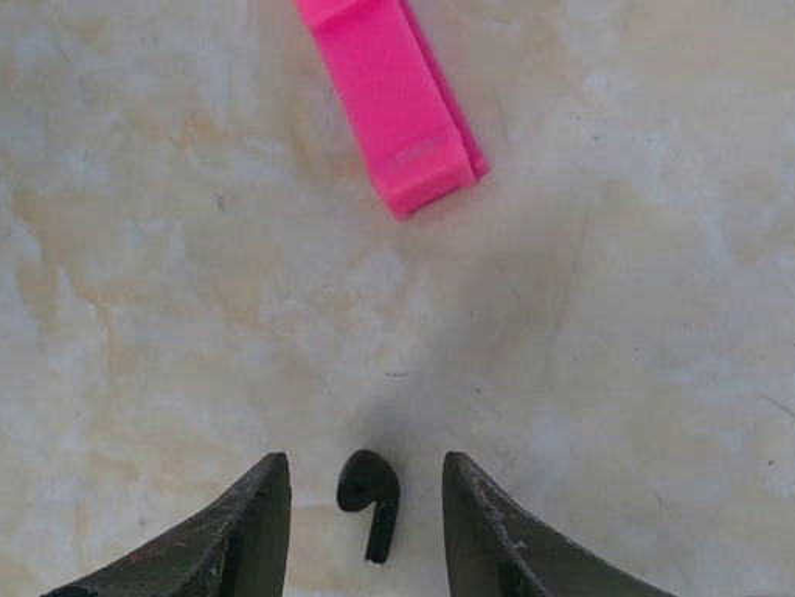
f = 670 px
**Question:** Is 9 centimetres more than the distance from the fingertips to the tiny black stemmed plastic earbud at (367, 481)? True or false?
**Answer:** true

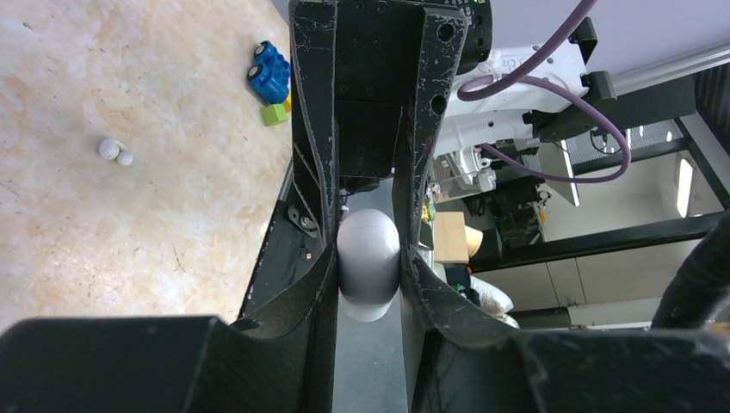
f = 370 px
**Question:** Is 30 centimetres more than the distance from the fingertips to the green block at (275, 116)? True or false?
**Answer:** false

